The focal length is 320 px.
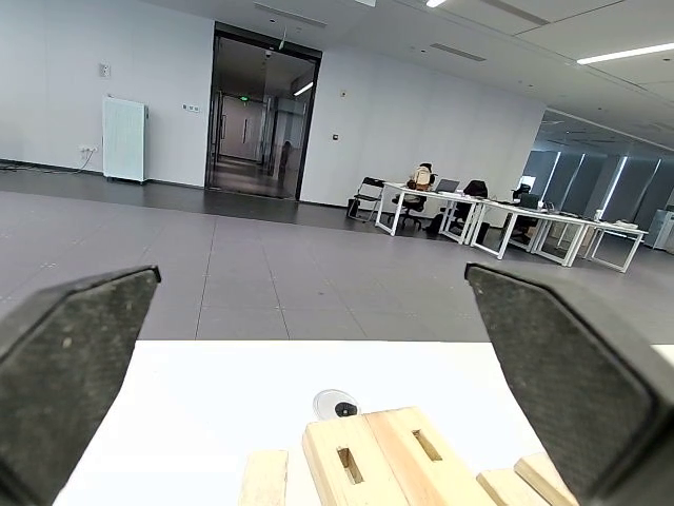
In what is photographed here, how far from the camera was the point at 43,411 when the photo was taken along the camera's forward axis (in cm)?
6.5

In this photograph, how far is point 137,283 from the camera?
92mm

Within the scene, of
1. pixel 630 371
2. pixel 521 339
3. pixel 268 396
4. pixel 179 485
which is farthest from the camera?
pixel 268 396

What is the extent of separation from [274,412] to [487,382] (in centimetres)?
34.4

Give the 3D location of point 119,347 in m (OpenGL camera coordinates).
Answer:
(-0.057, -0.022, -0.085)

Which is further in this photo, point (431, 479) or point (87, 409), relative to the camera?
point (431, 479)

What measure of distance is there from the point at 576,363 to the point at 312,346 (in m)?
0.463

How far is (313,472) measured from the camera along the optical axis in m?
0.298

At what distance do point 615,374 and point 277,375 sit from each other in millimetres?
411

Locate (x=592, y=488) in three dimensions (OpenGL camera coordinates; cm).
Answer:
(5.3, -4.6, -6.5)

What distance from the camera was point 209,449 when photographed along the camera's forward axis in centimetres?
31.3

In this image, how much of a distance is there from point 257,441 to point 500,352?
1.041 ft

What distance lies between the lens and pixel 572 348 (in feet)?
0.216

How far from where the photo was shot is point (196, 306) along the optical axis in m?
1.692

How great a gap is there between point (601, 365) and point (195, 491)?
32.5cm

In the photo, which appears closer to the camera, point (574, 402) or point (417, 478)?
point (574, 402)

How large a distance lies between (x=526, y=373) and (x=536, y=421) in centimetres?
1.1

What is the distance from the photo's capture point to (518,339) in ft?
0.262

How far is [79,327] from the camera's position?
7.3 cm

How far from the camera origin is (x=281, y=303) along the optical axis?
1.910m

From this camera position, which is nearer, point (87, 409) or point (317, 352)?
point (87, 409)

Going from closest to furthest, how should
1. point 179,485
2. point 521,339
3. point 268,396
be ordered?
point 521,339
point 179,485
point 268,396

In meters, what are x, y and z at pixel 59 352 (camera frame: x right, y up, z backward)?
(-0.058, -0.019, -0.068)
